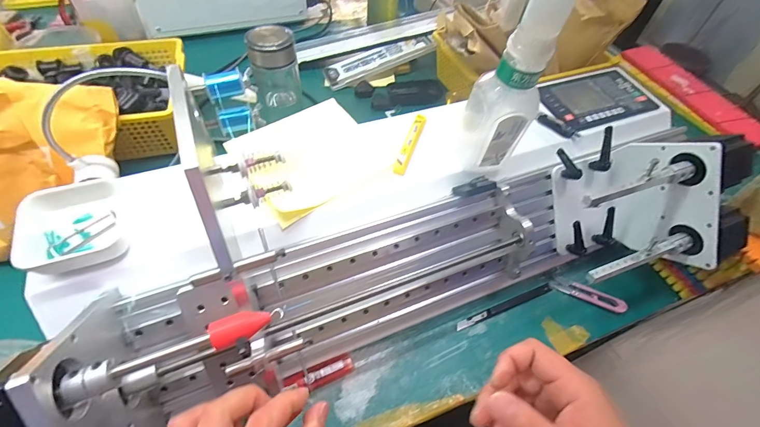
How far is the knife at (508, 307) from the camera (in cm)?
46.4
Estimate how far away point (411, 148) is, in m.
0.426
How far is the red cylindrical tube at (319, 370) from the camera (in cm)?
40.0
